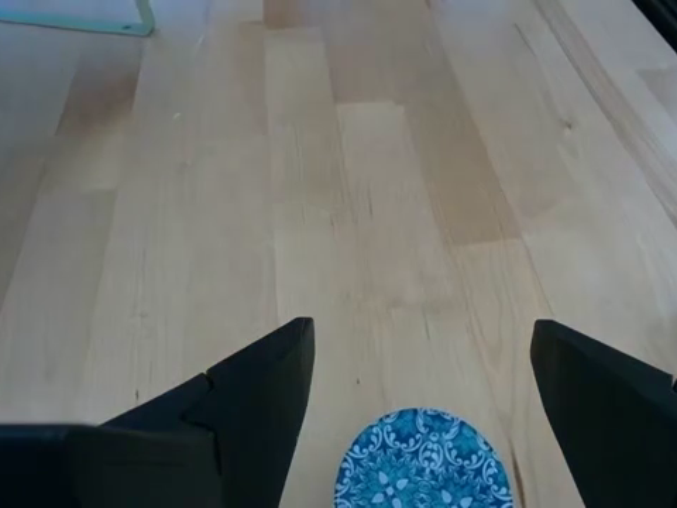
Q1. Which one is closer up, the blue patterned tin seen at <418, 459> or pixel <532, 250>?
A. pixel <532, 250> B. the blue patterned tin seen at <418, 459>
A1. B

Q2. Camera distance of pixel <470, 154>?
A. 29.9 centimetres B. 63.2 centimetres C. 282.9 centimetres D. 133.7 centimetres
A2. A

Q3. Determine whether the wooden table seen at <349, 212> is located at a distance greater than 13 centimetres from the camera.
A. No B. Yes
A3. B

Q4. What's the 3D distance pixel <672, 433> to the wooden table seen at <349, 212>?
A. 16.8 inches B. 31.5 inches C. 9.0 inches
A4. C

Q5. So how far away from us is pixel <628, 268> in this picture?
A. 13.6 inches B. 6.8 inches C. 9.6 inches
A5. C

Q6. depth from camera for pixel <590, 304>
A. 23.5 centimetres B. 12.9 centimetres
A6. A

